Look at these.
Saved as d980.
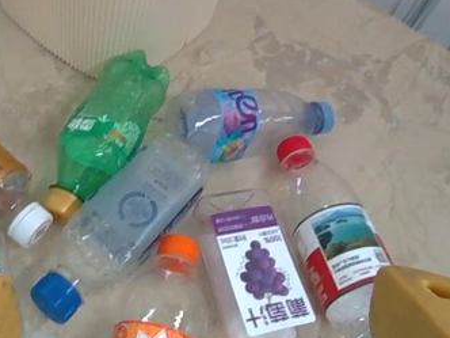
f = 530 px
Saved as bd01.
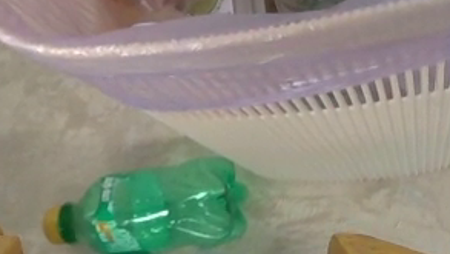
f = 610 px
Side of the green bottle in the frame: left.
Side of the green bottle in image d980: left.
